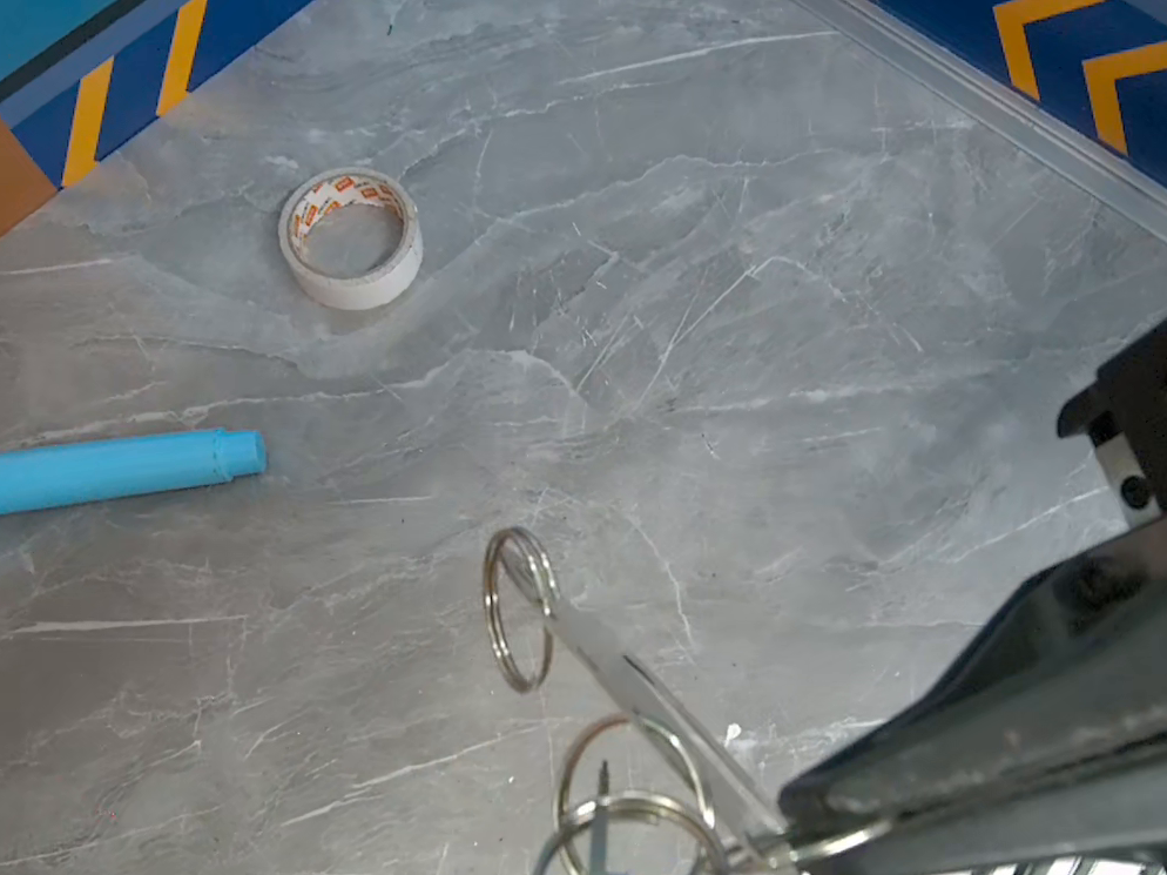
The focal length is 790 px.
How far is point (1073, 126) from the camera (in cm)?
66.7
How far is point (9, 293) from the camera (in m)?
0.535
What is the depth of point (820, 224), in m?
0.571
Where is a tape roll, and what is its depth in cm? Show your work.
Pixel: (348, 187)
Edges: (284, 256), (419, 222)
Apparent size = sqrt((419 - 284)**2 + (256 - 222)**2) = 139 px
Actual size ~ 9.3 cm
Depth = focal length * actual size / apparent size = 790 * 9.3 / 139 = 52.9 cm
